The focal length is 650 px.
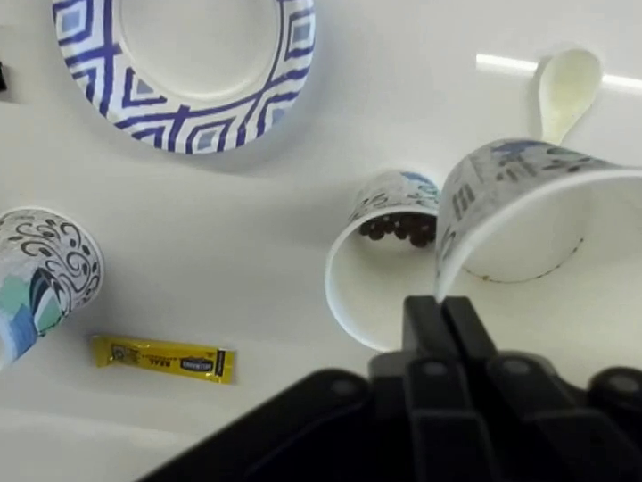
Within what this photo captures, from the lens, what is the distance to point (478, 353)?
13.7 centimetres

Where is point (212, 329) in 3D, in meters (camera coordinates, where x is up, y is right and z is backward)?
(-0.068, -0.083, -0.502)

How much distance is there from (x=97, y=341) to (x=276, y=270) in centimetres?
15.7

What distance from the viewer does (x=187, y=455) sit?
0.101 meters

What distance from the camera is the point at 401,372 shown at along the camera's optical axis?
0.129 metres

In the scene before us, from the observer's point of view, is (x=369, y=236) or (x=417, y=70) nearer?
(x=417, y=70)

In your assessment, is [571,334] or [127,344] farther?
[127,344]

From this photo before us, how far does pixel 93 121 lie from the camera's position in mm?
440

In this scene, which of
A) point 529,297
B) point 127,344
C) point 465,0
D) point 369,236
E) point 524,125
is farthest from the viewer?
point 127,344

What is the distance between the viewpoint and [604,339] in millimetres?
218

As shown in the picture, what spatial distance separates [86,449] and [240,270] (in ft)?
0.756

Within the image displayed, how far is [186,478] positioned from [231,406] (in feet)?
1.480

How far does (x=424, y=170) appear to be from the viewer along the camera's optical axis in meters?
0.436

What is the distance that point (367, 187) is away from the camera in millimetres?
423

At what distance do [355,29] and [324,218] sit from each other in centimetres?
12.7

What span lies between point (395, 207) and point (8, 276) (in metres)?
0.244

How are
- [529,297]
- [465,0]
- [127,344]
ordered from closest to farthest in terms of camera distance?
[529,297]
[465,0]
[127,344]

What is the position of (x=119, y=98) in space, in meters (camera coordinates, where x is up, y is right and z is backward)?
(0.087, -0.123, -0.402)

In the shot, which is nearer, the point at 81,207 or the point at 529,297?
the point at 529,297

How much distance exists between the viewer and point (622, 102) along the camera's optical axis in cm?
40.7

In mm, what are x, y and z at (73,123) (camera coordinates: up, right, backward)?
(78, -166, -441)

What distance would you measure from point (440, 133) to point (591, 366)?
0.240 m

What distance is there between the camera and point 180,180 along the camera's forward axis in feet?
1.486
